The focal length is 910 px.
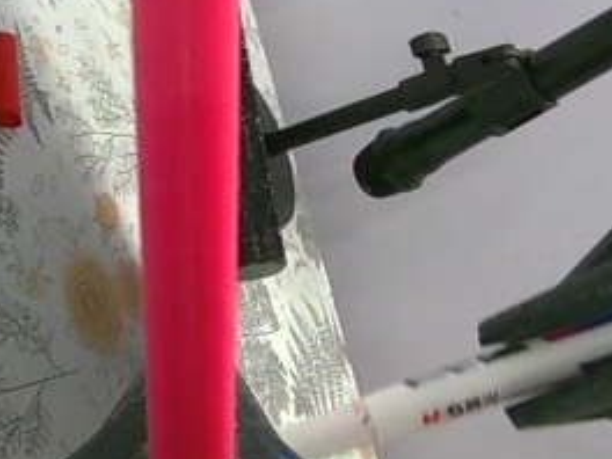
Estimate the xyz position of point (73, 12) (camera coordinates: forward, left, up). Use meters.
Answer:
(0.456, 0.118, 0.110)

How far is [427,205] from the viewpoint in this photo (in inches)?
30.42

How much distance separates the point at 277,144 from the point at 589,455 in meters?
0.346

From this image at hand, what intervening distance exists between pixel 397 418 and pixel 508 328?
27 mm

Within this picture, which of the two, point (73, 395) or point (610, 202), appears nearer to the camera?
point (73, 395)

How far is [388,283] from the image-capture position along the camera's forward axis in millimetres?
777

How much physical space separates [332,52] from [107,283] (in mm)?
455

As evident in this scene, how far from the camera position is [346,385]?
0.704 metres

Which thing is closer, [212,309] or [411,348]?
[212,309]

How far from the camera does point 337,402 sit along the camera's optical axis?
0.671m

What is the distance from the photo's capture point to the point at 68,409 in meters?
0.345

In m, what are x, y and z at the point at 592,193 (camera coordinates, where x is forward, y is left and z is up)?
(0.736, -0.220, 0.027)

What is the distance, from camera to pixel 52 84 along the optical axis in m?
0.412

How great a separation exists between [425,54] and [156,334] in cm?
55.4

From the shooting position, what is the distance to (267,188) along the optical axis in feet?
1.856

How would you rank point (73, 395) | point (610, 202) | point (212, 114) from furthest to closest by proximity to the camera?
point (610, 202), point (73, 395), point (212, 114)

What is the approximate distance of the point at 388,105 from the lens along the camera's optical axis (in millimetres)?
602

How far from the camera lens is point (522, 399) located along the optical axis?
0.576ft

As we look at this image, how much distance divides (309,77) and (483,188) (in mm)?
180

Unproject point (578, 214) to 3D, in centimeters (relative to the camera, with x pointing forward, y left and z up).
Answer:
(73.8, -21.0, 1.1)

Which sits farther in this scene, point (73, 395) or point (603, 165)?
point (603, 165)

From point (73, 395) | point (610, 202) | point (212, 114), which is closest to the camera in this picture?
point (212, 114)

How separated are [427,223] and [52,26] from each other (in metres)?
0.417
